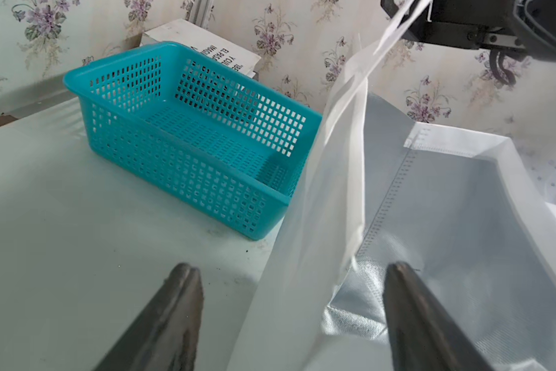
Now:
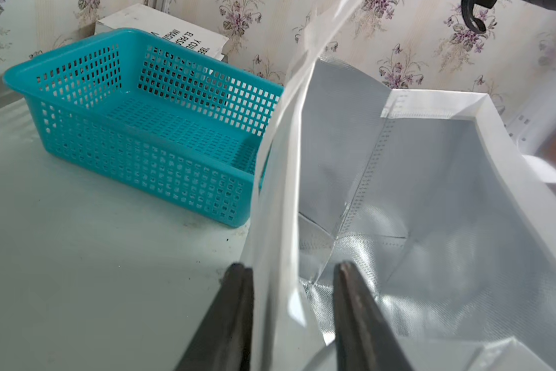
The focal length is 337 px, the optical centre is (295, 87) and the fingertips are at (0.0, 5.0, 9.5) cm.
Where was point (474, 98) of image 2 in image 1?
[496, 140]
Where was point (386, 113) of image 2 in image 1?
[409, 143]
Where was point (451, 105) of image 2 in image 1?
[473, 144]
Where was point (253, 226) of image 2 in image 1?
[282, 242]
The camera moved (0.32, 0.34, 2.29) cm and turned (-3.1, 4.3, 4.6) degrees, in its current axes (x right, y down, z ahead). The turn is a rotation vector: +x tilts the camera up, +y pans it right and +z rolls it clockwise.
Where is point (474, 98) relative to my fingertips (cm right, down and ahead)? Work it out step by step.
Match in image 1: (496, 140)
Lens distortion: small
Corrected for the turn = (496, 140) rotated by (3.1, -4.3, -4.6) degrees = (465, 105)
Parallax in x = 465 - 474 = -9 px, too small to triangulate
Depth by eye ~ 27.1 cm
Right of the camera = (x - centre x) * depth / focal length = (474 - 295) * 27.1 / 337 = 14.4 cm
Down from the camera = (y - centre y) * depth / focal length = (98 - 87) * 27.1 / 337 = 0.9 cm
From the fingertips = (right, down, depth) - fingertips = (14.4, 0.9, 27.1) - (0.0, 5.0, 9.5) = (14.4, -4.1, 17.6) cm
Between the fingers? no
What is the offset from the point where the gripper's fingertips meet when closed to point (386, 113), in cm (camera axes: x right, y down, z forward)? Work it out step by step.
Match in image 1: (409, 143)
Lens distortion: small
Corrected for the turn = (409, 143) rotated by (3.1, -4.3, -4.6) degrees = (384, 115)
Parallax in x = 384 - 386 = -2 px, too small to triangulate
Depth by eye ~ 27.6 cm
Right of the camera = (x - centre x) * depth / focal length = (386 - 295) * 27.6 / 337 = 7.5 cm
Down from the camera = (y - centre y) * depth / focal length = (113 - 87) * 27.6 / 337 = 2.1 cm
From the fingertips = (right, down, depth) - fingertips = (7.5, 2.1, 27.6) - (0.0, 5.0, 9.5) = (7.5, -2.9, 18.1) cm
Between the fingers? no
